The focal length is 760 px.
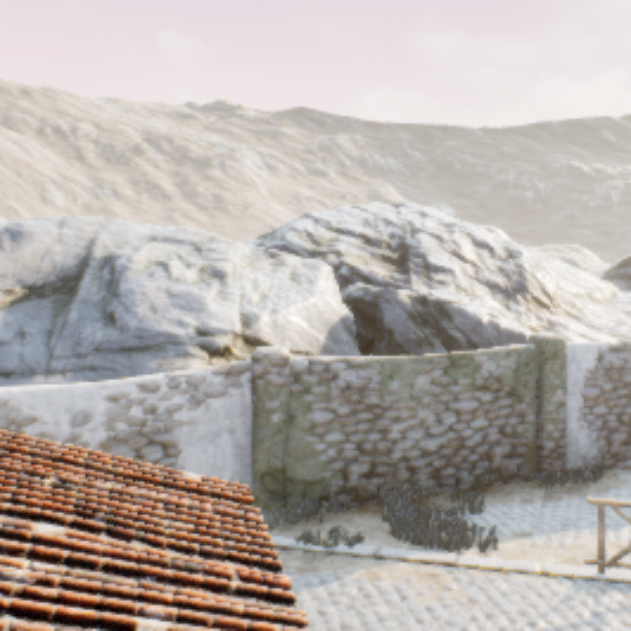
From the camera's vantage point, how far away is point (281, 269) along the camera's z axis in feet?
67.4

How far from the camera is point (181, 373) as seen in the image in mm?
15203

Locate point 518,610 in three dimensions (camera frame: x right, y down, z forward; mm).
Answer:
(3129, 4386, 11715)

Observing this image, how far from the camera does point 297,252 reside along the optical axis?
79.2 feet

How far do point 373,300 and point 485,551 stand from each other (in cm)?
835

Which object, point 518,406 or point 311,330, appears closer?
point 518,406

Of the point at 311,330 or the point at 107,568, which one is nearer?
the point at 107,568

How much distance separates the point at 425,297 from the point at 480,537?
7.26 meters

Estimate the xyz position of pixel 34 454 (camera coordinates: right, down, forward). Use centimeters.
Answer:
(-229, 112, 736)

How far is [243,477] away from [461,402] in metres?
4.72

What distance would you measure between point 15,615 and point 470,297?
62.1 ft

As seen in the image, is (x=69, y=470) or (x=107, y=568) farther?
(x=69, y=470)

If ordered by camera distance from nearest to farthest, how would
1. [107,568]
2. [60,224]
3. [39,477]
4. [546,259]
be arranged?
[107,568] < [39,477] < [60,224] < [546,259]

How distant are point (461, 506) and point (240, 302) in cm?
668

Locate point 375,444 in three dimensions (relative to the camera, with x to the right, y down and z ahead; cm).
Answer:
(140, 263, 1640)

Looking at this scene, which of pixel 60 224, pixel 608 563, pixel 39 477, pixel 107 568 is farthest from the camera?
pixel 60 224

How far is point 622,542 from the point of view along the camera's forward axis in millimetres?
13737

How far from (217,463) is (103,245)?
7833 millimetres

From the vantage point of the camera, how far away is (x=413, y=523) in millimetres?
14898

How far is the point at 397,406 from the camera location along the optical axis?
53.8 ft

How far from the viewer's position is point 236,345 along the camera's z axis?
1706 cm

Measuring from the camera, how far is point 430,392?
16541 millimetres

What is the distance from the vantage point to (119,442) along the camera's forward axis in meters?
14.8
